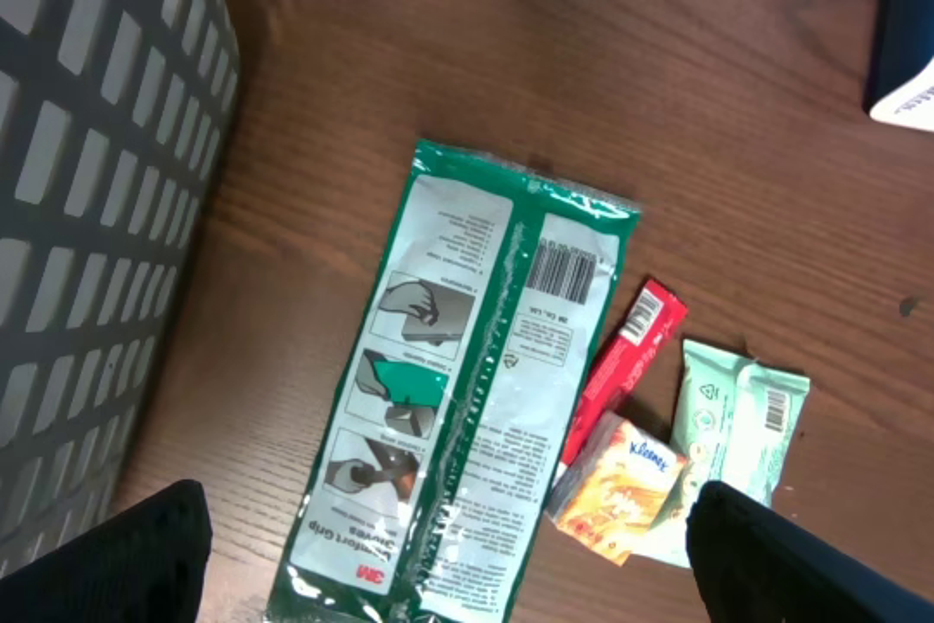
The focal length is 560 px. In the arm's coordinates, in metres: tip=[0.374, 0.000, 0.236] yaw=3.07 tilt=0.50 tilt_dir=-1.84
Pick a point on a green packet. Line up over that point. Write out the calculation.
Green packet: pixel (469, 381)
Going straight down, the gripper lands at: (401, 384)
Gap right in the image ≈ 0.039 m
Gap up in the image ≈ 0.003 m
Image right, in the arm's axes = (cos(yaw), sin(yaw)) = (cos(3.07), sin(3.07)) = (-0.997, 0.072)
Image up, in the arm's axes = (-sin(yaw), cos(yaw)) = (-0.072, -0.997)
Move = gap right · image right + gap up · image up = 0.039 · (-0.997, 0.072) + 0.003 · (-0.072, -0.997) = (-0.039, 0.000) m
Goal = tip + move = (0.374, 0.000) + (-0.039, 0.000) = (0.335, 0.000) m
Distance to move = √((-0.039)² + 0.000²) = 0.039 m
Lined up before moving (within 0.02 m)? 0.039 ≥ 0.02, so no
